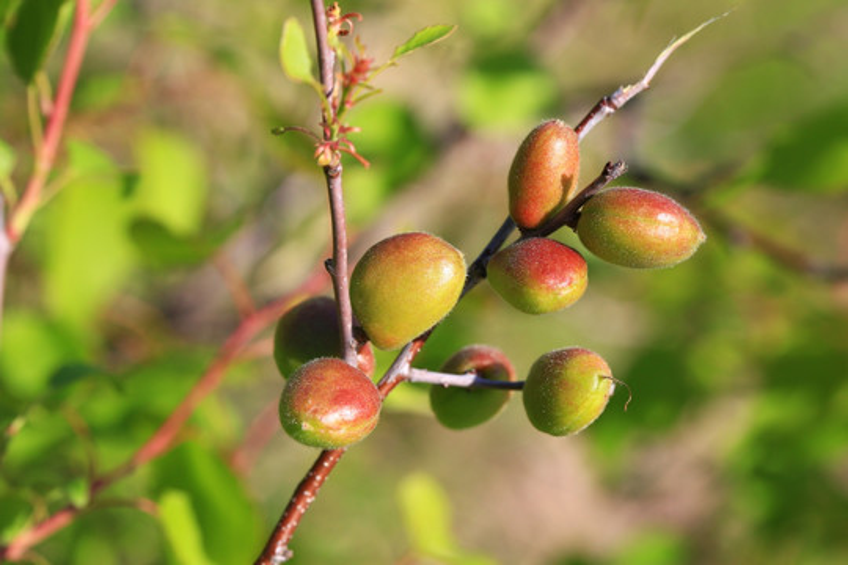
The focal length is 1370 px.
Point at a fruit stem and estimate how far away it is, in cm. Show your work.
Pixel: (460, 380)
Endpoints: (407, 374), (523, 386)
Size in pixels = √((523 − 407)² + (386 − 374)²) = 117 px
Actual size ≈ 2.3 cm
Depth = focal length × actual size / size in pixels = 1370 × 2.3 / 117 = 26.9 cm
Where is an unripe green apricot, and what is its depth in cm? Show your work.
Pixel: (638, 228)
Endpoints: (578, 220), (704, 239)
Size in pixels = √((704 − 578)² + (239 − 220)²) = 127 px
Actual size ≈ 2.5 cm
Depth = focal length × actual size / size in pixels = 1370 × 2.5 / 127 = 27.0 cm
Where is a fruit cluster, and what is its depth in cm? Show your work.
Pixel: (514, 273)
Endpoints: (281, 411), (674, 201)
Size in pixels = √((674 − 281)² + (411 − 201)²) = 446 px
Actual size ≈ 8.7 cm
Depth = focal length × actual size / size in pixels = 1370 × 8.7 / 446 = 26.7 cm
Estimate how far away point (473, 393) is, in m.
0.29
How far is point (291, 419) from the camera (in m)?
0.26
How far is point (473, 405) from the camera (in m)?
0.29
